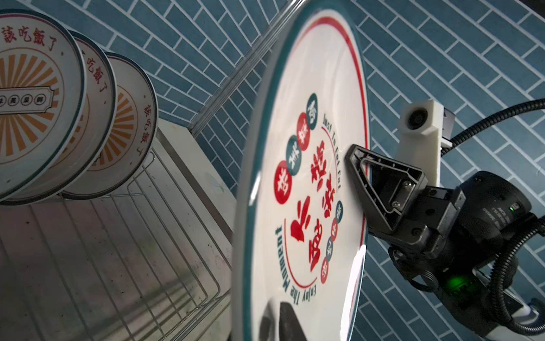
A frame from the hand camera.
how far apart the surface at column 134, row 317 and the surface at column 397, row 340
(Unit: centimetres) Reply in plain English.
Roughly 69.2 centimeters.
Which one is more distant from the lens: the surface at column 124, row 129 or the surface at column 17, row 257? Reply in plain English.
The surface at column 124, row 129.
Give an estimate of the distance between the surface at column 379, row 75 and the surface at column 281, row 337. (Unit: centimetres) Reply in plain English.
The distance is about 74.0 centimeters.
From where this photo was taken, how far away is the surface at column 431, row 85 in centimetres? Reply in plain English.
It's 62.4 centimeters away.
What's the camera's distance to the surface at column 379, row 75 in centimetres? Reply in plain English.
66.6 centimeters.
